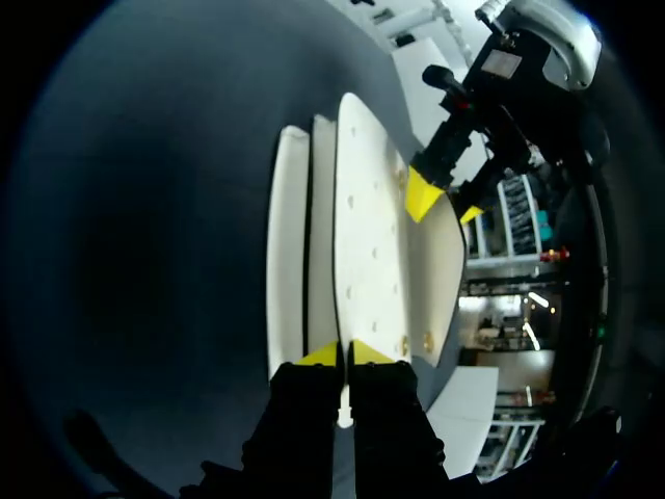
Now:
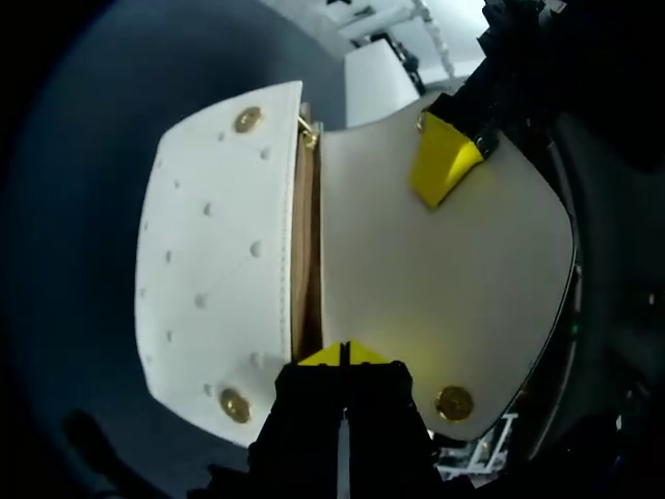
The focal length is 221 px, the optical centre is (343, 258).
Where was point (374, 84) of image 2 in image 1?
hidden
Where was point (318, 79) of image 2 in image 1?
[380, 71]
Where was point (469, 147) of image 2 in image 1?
moved
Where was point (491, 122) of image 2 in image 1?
on the gripper
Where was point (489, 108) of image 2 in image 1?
on the gripper
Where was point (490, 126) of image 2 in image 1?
on the gripper
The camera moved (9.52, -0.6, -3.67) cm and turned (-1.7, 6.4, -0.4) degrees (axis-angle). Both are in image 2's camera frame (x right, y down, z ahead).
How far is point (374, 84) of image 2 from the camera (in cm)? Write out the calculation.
Same point in image 1: hidden, so can't triangulate
Depth by eye ≈ 40.1 cm
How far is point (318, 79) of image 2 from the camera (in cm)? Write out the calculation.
Same point in image 1: (380, 71)
Lens distortion: too large to triangulate
Depth by eye ≈ 36.0 cm
